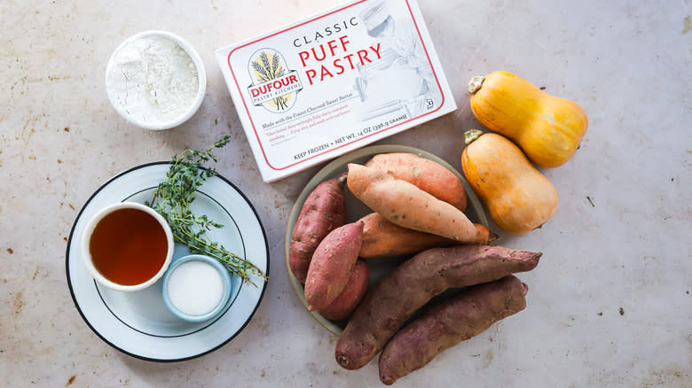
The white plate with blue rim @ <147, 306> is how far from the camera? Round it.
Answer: 75 centimetres from the camera.
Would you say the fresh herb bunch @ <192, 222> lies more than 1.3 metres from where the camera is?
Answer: no
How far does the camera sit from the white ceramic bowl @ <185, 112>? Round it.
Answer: I'd estimate 73 centimetres.
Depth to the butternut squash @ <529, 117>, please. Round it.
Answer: Its depth is about 75 centimetres.
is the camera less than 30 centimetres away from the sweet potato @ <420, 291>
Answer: no
